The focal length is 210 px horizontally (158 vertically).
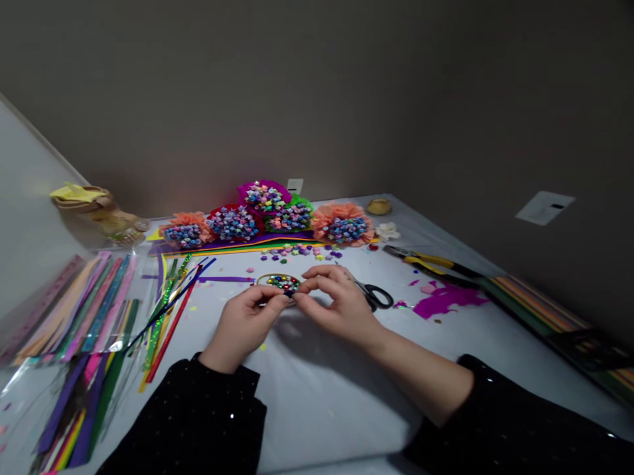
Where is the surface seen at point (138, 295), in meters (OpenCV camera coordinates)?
(-0.329, 0.144, 0.321)

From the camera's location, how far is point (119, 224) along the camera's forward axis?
0.383m

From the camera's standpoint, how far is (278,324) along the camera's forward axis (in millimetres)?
317

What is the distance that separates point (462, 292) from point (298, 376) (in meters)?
0.316

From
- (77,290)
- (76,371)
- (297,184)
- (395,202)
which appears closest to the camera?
(76,371)

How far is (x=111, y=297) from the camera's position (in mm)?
296

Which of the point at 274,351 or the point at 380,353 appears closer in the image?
the point at 380,353

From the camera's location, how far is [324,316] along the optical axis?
0.242 meters

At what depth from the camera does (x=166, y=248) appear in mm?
389

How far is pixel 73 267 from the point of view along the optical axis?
0.316 m

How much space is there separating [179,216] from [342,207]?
0.341 metres

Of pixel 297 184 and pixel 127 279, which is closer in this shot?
pixel 127 279

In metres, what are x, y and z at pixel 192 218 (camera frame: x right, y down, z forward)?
(-0.263, -0.055, 0.394)

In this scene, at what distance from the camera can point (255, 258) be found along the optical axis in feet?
1.388

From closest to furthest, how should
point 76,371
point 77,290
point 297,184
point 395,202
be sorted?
point 76,371 → point 77,290 → point 297,184 → point 395,202

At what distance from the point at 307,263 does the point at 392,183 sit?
60.7 cm

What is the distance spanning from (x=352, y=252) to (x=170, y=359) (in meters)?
0.399

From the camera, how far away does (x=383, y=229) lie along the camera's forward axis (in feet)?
1.673

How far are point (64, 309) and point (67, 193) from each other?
0.280 metres

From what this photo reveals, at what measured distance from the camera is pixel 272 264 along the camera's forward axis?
1.363 feet

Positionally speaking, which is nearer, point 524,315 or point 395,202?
point 524,315

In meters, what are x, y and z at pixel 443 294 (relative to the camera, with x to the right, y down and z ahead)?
(0.202, 0.126, 0.407)

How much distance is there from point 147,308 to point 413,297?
460 millimetres
